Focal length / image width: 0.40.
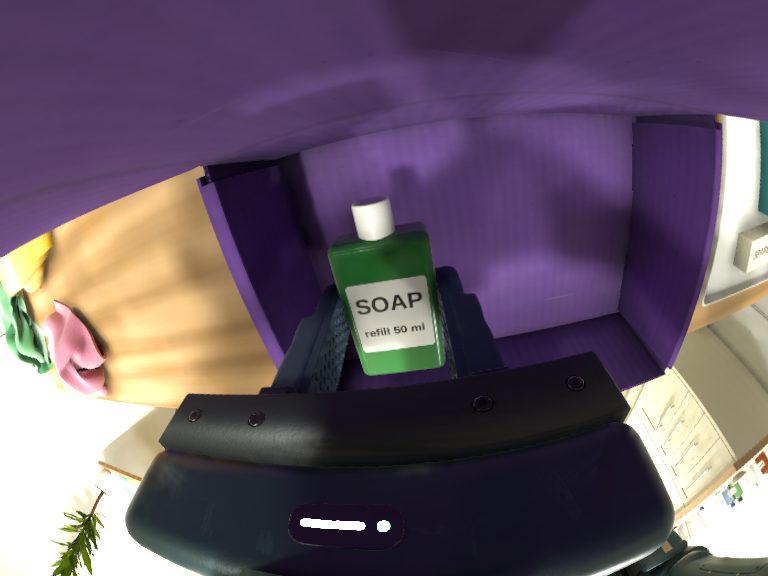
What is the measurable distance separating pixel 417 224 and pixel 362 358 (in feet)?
0.236

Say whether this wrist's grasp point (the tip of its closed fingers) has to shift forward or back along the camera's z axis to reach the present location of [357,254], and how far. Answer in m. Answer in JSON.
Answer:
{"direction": "back", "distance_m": 0.028}

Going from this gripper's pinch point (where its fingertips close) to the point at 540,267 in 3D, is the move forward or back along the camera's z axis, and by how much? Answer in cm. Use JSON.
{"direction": "forward", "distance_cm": 4.9}

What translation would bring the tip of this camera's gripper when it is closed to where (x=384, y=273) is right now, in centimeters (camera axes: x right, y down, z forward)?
(-0.4, -0.8, -2.5)

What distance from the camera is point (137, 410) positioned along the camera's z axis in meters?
1.200

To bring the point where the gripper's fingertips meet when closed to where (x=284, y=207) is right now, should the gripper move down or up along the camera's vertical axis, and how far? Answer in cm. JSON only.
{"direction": "up", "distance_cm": 5.1}

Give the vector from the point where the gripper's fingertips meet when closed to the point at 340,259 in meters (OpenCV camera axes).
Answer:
(-0.022, -0.014, -0.027)

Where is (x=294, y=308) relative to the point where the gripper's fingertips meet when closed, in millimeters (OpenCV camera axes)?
(-55, 10, 17)

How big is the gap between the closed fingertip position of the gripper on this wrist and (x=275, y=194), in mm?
87

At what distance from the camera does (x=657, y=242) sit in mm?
149

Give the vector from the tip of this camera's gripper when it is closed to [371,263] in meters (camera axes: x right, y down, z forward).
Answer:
(-0.009, -0.012, -0.027)

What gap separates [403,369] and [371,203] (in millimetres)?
85

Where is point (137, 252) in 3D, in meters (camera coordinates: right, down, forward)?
(-0.224, -0.032, 0.212)

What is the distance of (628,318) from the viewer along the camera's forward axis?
7.77 inches

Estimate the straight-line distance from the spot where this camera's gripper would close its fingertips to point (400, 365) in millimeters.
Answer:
38

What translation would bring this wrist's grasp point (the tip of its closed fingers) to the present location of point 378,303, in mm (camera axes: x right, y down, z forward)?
(-6, 5, -17)

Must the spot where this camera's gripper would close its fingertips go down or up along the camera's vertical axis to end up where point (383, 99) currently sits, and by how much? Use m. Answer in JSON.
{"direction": "up", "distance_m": 0.058}

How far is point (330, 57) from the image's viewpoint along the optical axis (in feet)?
0.127

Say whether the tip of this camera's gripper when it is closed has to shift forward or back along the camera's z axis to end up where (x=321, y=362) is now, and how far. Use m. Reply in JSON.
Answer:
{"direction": "back", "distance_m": 0.050}

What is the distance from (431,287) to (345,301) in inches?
1.52
